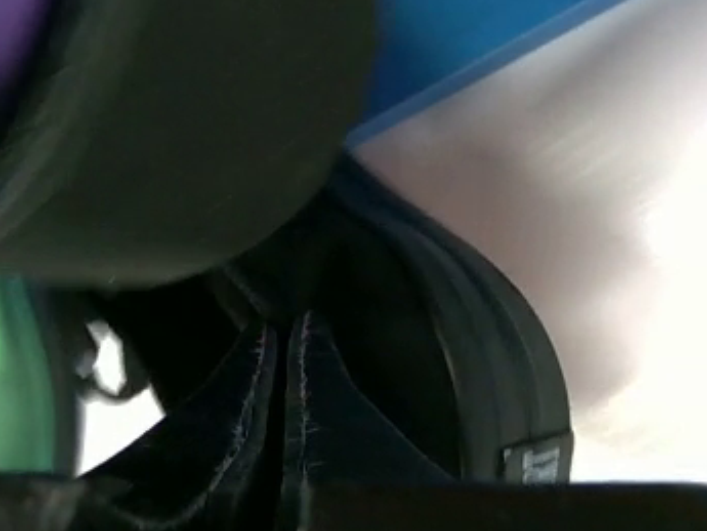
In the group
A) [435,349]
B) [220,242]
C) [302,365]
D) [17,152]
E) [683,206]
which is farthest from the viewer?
[683,206]

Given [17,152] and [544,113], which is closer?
[17,152]

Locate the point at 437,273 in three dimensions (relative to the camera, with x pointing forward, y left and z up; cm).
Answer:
(15.4, -1.6, -0.1)

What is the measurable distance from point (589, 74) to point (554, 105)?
0.012 meters

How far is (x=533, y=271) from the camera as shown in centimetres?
22.9

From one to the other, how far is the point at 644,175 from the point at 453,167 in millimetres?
57

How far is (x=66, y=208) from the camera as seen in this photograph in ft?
0.247

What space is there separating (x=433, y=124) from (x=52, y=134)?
0.192 meters

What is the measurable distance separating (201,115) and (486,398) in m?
0.092

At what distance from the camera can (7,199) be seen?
7.1cm

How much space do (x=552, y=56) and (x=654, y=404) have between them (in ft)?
0.317

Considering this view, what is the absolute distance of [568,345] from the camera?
222 mm

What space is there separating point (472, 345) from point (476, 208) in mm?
95

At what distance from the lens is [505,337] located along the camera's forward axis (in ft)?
0.535

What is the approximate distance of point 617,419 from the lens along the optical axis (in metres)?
0.213

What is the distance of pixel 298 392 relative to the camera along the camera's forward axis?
10.5cm

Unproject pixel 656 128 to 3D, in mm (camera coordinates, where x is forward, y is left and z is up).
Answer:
(207, -77, 35)

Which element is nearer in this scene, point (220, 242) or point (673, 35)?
point (220, 242)

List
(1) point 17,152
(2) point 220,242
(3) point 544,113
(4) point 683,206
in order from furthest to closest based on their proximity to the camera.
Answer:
(3) point 544,113 > (4) point 683,206 > (2) point 220,242 > (1) point 17,152

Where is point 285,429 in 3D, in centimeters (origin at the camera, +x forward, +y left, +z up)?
(9.5, 0.8, -1.9)

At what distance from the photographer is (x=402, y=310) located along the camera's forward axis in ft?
0.488

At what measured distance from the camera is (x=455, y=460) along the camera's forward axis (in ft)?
0.466

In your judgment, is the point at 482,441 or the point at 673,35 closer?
the point at 482,441
